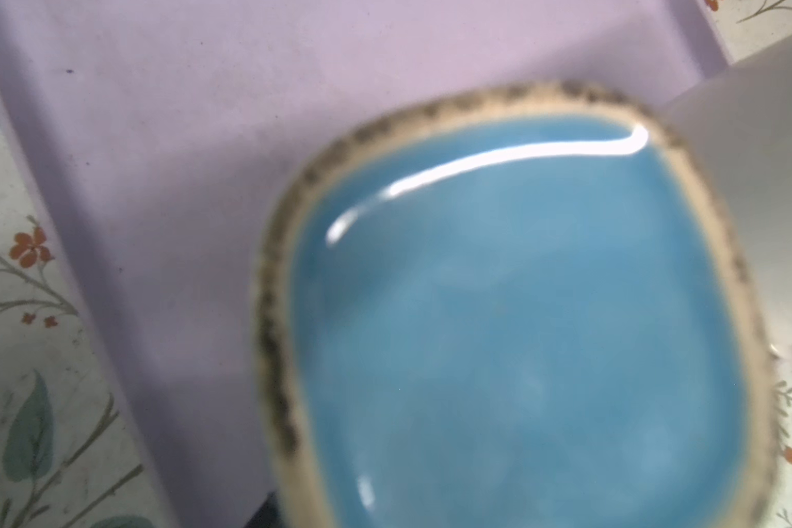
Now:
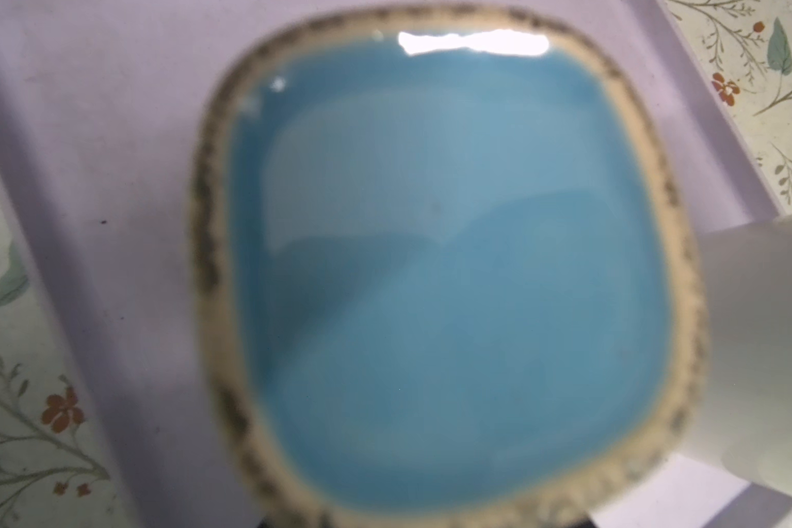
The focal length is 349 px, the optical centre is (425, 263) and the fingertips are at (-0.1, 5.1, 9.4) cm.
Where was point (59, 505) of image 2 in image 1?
[27, 333]
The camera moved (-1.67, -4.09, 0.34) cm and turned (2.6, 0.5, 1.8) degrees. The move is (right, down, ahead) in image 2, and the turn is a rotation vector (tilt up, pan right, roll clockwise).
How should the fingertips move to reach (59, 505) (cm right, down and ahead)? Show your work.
Match in image 1: (27, 333)
Lens distortion: small
Without the rotation = (27, 333) rotated by (-2.6, -0.5, -1.8) degrees = (18, 363)
Parallax in y = 363 - 505 = -142 px
Pixels from centre = 363 - 263 = 100 px
Depth = (focal length × move down - pixels from centre × move ahead) / parallax = (349 × (-4.09) - 100 × 0.34) / (-142) = (-1427.41 - 34) / (-142) = -1461.41 / (-142) = 10.3 cm
Right of the camera ≈ -10.9 cm
Down from the camera ≈ 6.7 cm
From the fingertips = (right, down, depth) - fingertips = (-10.9, 6.7, 10.3) - (-0.1, 5.1, 9.4) = (-10.8, 1.6, 0.9) cm
Would closing now pinch that exact spot? no
